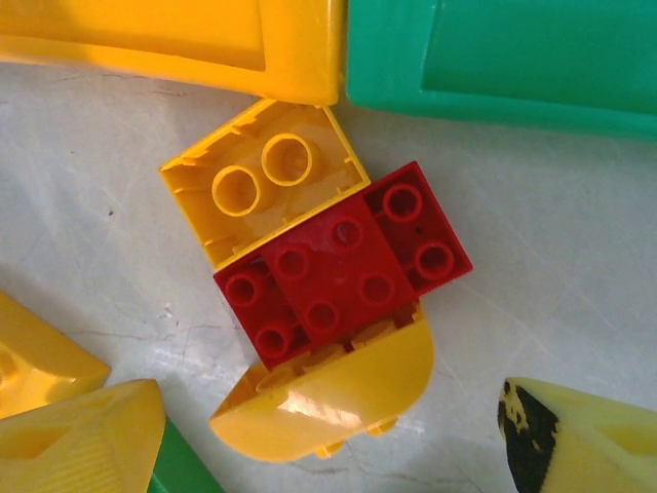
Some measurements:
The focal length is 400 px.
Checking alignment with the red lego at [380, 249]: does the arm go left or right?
right
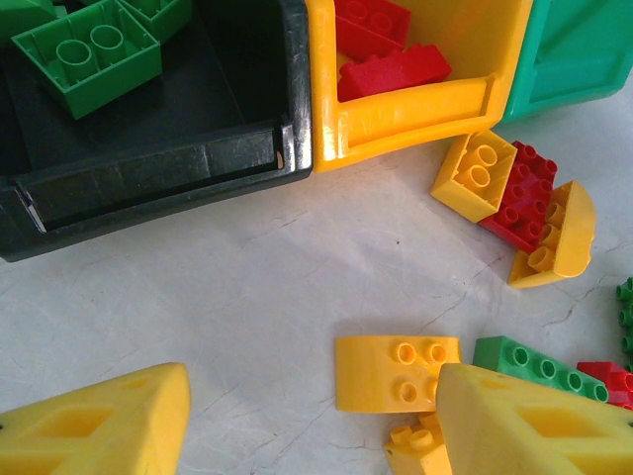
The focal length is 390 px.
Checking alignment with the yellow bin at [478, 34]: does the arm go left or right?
right
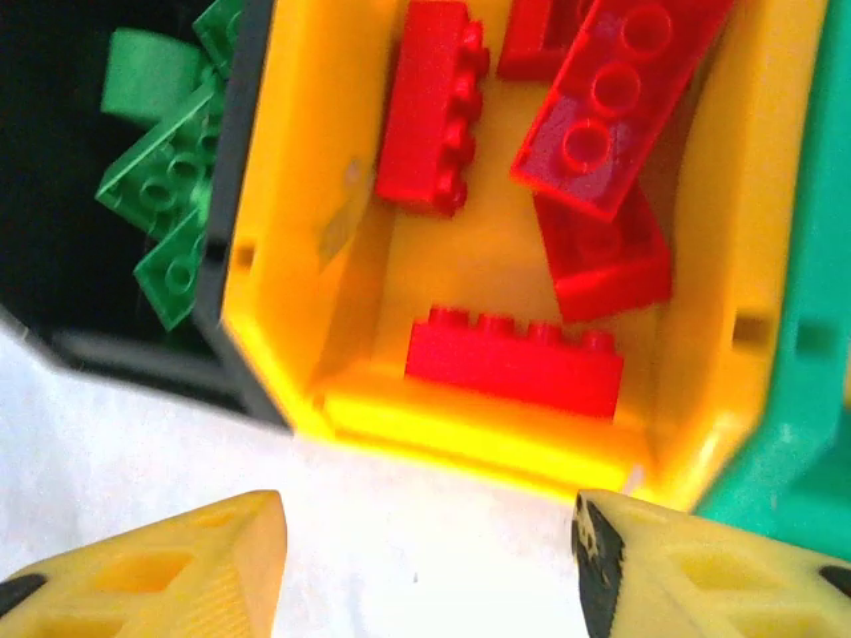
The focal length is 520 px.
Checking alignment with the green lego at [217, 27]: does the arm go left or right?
left
